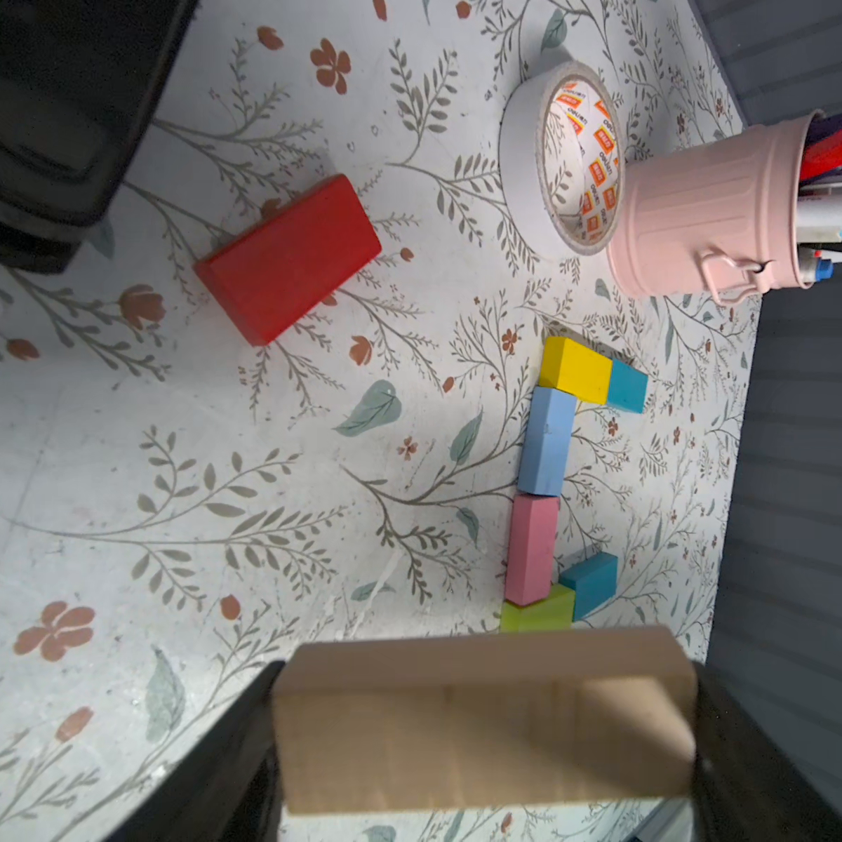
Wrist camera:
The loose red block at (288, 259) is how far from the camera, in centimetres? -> About 15.9 centimetres from the camera.
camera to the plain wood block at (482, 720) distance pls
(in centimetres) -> The plain wood block at (482, 720) sits about 7.9 centimetres away.
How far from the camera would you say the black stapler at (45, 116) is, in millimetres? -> 93 millimetres from the camera.
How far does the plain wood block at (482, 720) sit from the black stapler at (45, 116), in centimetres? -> I get 13.6 centimetres.
